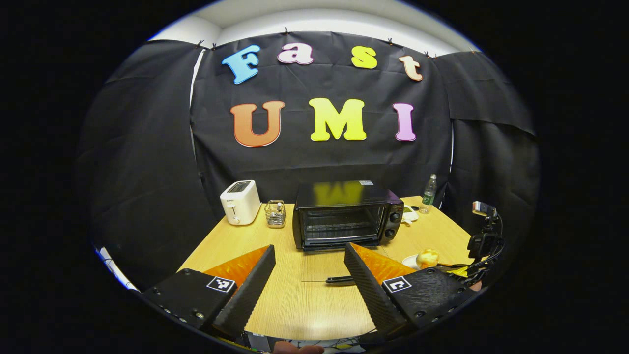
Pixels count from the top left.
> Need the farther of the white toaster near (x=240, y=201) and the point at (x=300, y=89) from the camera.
Farther: the point at (x=300, y=89)
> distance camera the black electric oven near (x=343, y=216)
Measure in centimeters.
Somewhere near 60.0 cm.
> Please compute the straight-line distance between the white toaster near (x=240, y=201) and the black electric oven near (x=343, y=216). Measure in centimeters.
Approximately 41.3 cm.
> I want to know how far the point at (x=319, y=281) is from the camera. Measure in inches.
It's about 13.5 in away.
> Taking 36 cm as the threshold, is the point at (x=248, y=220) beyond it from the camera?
yes
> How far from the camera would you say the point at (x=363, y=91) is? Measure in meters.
Maybe 0.766 m.
